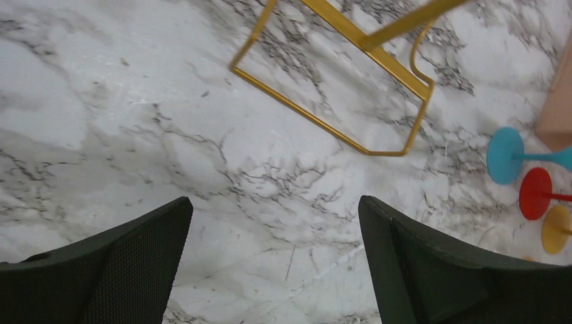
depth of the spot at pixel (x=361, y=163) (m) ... 0.28
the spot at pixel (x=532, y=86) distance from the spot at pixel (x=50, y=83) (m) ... 0.52
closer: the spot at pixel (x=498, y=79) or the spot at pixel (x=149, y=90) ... spot at pixel (x=149, y=90)
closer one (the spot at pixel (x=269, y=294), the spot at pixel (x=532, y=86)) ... spot at pixel (x=269, y=294)
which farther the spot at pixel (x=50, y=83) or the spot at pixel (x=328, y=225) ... spot at pixel (x=328, y=225)
